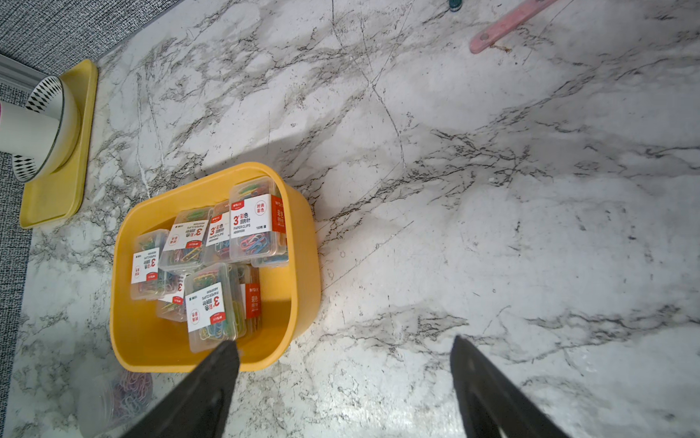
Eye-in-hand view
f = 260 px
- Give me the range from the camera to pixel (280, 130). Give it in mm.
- Roughly 315 millimetres.
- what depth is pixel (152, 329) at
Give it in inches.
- Roughly 12.1 inches.
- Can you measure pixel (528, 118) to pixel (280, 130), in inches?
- Roughly 10.0 inches.
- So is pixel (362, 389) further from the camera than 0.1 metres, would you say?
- Yes.
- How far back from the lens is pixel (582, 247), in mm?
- Roughly 194 millimetres.
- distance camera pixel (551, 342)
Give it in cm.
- Roughly 19.5 centimetres.
